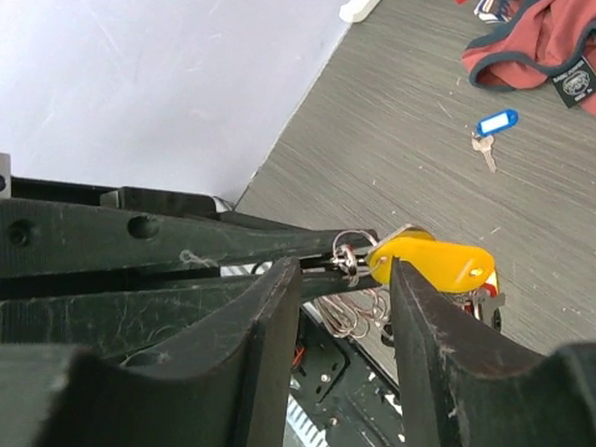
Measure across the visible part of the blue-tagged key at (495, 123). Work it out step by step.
Actual size ≈ 4.8 cm
Endpoints: (476, 131), (516, 115)
Size in pixels = √((516 - 476)² + (131 - 115)²) = 43 px
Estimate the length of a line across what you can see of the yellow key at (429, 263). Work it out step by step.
Actual size ≈ 4.5 cm
Endpoints: (368, 255), (493, 272)
Size in pixels = √((493 - 368)² + (272 - 255)²) = 126 px
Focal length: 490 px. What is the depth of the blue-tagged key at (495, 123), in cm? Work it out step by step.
Distance from the camera = focal length · actual size / size in pixels = 490 · 4.8 / 43 = 54.7 cm
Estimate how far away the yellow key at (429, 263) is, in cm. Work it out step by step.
Distance from the camera = focal length · actual size / size in pixels = 490 · 4.5 / 126 = 17.5 cm
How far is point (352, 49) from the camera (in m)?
0.750
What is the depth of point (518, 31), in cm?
51.9
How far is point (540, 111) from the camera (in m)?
0.533
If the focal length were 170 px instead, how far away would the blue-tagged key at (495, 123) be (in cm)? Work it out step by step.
Distance from the camera = focal length · actual size / size in pixels = 170 · 4.8 / 43 = 19.0 cm
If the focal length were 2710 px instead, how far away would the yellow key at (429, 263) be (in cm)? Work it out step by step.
Distance from the camera = focal length · actual size / size in pixels = 2710 · 4.5 / 126 = 96.8 cm
